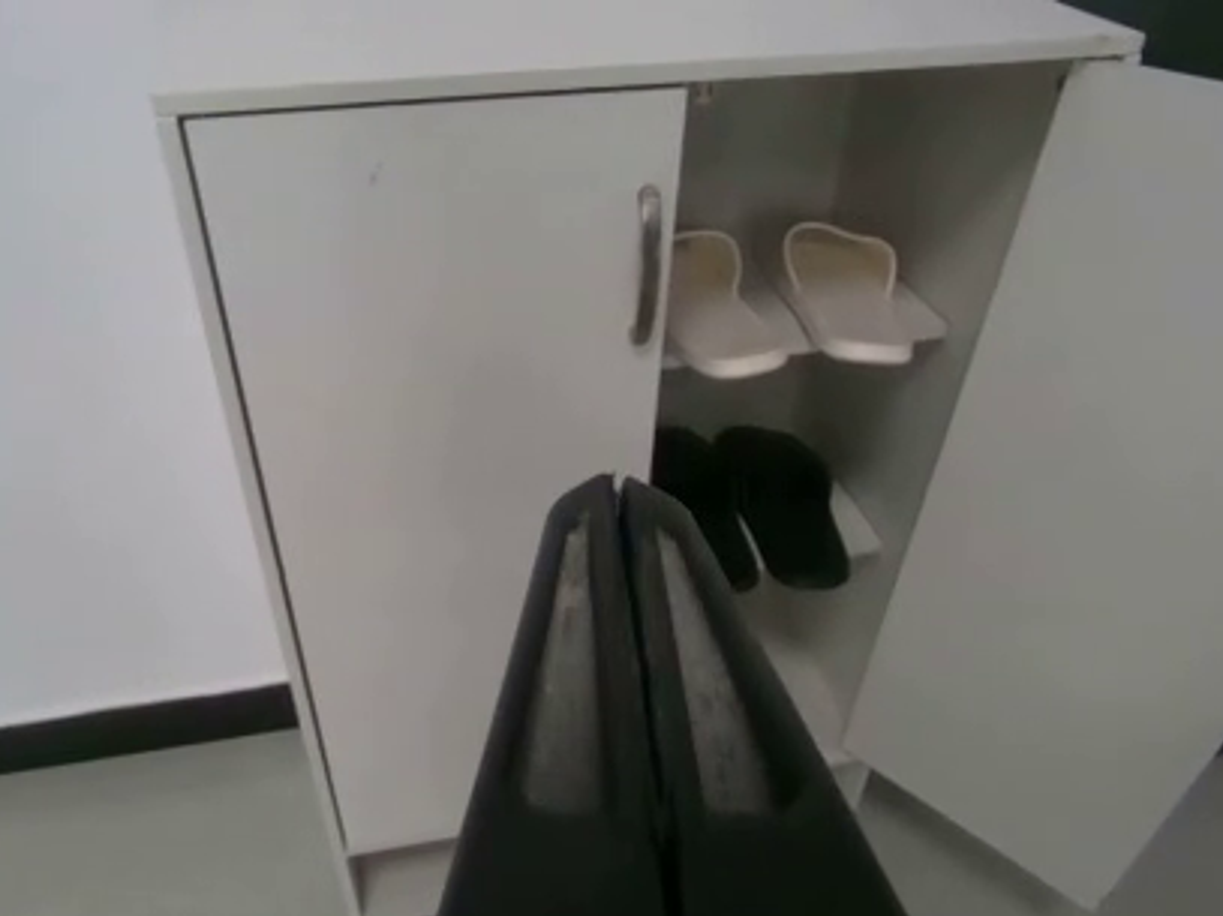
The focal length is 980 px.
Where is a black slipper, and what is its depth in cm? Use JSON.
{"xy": [776, 476], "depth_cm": 98.8}
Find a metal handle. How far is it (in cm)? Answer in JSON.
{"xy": [650, 193], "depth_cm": 57.9}
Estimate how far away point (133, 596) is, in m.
1.085
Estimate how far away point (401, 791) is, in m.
0.909
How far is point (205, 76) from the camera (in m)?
0.503
